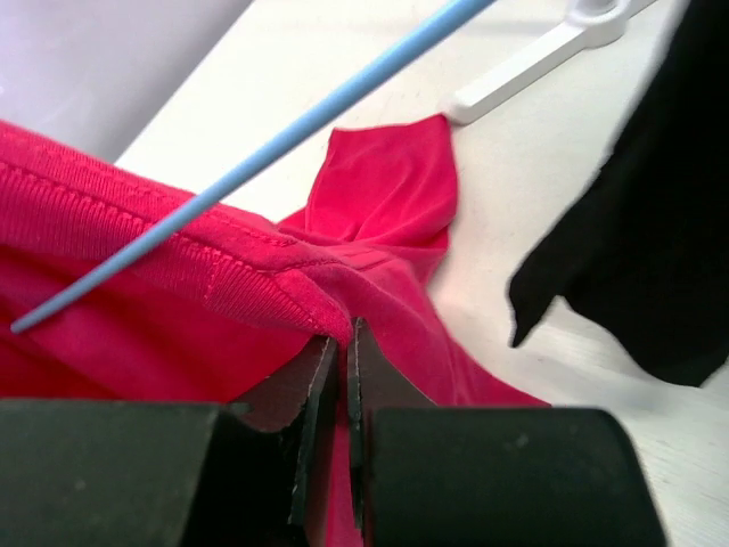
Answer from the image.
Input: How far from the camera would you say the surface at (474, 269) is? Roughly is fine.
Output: 37 cm
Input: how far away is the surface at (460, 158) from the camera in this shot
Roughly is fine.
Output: 43 cm
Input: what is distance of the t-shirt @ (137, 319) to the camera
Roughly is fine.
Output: 16 cm
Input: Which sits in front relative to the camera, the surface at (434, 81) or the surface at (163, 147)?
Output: the surface at (434, 81)
